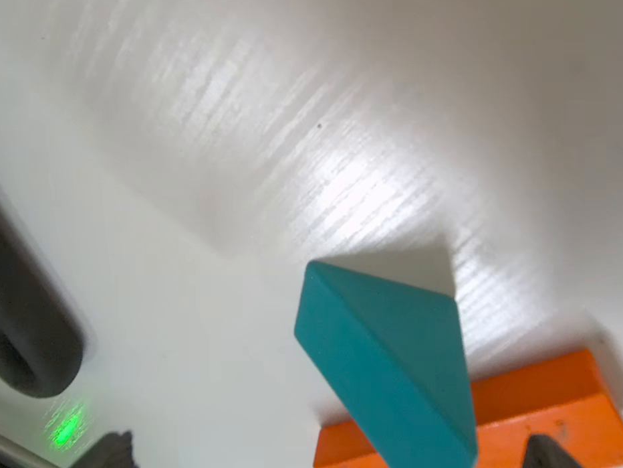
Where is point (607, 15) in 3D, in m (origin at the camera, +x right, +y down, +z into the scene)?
(0.053, -0.037, 0.077)

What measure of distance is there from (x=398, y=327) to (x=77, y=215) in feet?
0.300

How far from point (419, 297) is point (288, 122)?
5.3 centimetres

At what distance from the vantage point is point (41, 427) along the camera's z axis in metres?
0.194

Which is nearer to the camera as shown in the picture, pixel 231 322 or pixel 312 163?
pixel 312 163

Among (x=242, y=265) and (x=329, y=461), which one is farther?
(x=329, y=461)

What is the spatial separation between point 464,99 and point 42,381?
0.478 ft

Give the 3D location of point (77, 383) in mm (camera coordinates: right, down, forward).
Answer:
(-85, 51, 172)

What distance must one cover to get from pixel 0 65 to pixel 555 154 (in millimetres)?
127

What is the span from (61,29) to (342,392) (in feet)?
0.339

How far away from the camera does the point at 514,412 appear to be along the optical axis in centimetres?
11.9

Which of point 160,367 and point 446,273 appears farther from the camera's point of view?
point 160,367

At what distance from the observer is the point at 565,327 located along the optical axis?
116 millimetres

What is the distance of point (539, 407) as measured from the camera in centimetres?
11.6

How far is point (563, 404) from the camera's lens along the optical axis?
0.368 ft

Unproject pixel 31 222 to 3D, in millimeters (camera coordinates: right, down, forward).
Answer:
(-80, -3, 132)

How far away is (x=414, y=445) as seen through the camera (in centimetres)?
9.9

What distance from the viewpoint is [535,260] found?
0.350 feet

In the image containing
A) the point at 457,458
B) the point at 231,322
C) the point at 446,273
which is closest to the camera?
the point at 457,458

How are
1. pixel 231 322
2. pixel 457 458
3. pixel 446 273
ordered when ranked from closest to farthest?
1. pixel 457 458
2. pixel 446 273
3. pixel 231 322

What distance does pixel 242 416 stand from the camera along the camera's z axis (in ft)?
0.539

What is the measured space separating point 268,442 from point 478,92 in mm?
136

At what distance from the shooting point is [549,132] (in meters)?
0.090
